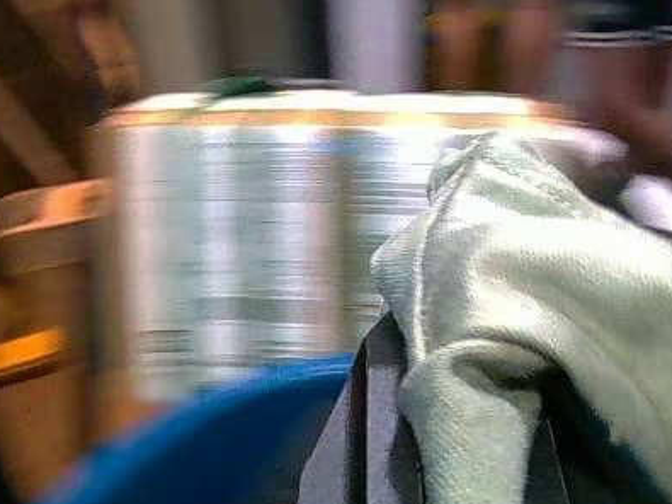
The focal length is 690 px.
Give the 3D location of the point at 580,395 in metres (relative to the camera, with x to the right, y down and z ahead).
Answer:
(0.026, 0.015, 0.071)

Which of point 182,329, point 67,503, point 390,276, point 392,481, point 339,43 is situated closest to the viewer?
point 392,481

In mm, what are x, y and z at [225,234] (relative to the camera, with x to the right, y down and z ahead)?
(-55, -9, 343)

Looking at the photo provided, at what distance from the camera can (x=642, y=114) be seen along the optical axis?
1088mm

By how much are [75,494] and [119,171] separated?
15.8 cm

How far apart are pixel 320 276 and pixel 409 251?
247 mm

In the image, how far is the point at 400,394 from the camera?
7.4cm

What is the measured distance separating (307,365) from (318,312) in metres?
0.032

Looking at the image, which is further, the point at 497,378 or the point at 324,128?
the point at 324,128

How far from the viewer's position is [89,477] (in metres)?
0.272

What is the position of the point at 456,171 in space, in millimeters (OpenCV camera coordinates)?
(19, -13, 105)

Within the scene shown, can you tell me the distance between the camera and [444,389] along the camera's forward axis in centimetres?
6.8

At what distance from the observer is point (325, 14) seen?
2.958ft

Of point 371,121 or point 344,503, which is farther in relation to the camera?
point 371,121

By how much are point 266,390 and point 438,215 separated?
0.759ft

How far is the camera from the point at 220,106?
1.115 ft

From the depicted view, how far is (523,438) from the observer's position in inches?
2.63

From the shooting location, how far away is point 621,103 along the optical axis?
1.070 metres

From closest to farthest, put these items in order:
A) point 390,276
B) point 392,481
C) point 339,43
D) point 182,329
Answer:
point 392,481 < point 390,276 < point 182,329 < point 339,43

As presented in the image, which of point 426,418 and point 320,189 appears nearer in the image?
point 426,418

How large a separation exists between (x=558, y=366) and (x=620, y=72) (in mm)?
1100

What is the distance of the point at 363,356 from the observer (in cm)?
8.6

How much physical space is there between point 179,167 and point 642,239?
0.294m
